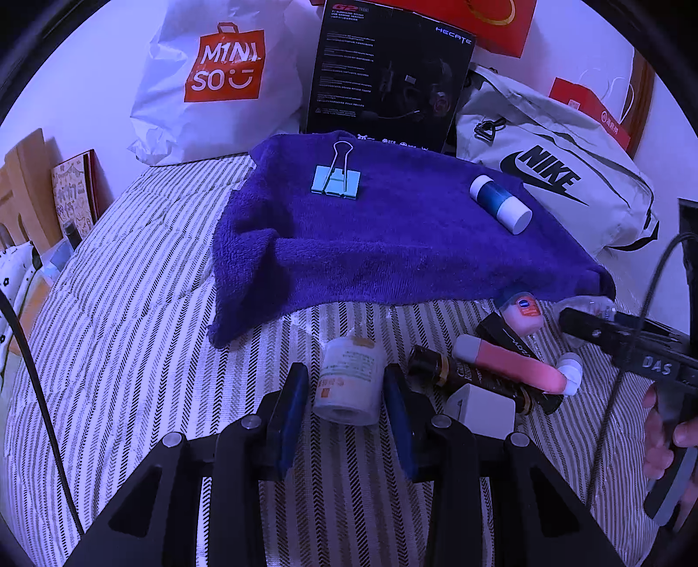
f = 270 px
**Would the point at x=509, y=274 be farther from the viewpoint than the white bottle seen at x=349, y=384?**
Yep.

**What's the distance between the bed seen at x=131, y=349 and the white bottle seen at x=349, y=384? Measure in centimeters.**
12.5 centimetres.

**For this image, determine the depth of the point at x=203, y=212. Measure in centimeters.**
20.1 centimetres.

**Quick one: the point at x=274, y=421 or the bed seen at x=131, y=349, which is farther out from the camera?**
The bed seen at x=131, y=349.

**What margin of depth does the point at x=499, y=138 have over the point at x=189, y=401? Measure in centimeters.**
18.5 centimetres.

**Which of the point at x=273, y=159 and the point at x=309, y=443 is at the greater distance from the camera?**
The point at x=273, y=159.

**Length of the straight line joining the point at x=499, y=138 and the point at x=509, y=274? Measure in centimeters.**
28.4 centimetres.

